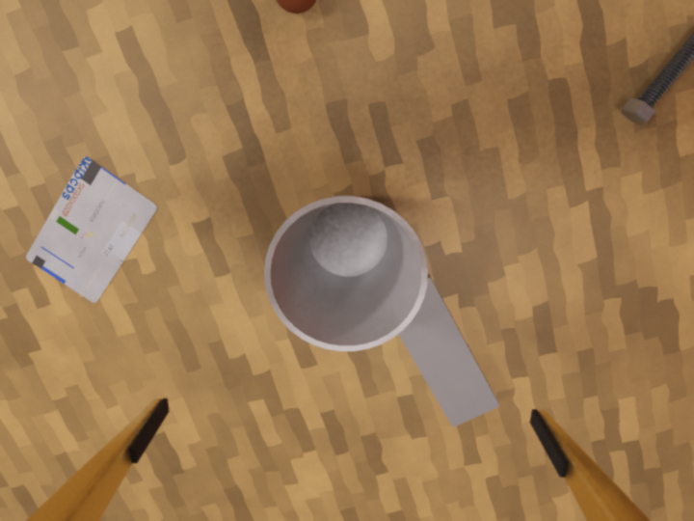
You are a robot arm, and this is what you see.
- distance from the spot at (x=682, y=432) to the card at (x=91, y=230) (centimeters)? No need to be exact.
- 44 cm
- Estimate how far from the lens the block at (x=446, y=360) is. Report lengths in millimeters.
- 302 mm
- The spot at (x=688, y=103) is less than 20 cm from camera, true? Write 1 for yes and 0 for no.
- 0
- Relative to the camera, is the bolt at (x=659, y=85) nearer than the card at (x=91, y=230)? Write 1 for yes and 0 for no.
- 1
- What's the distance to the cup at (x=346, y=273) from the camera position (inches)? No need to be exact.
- 12 in
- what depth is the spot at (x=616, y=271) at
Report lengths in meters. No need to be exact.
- 0.31 m
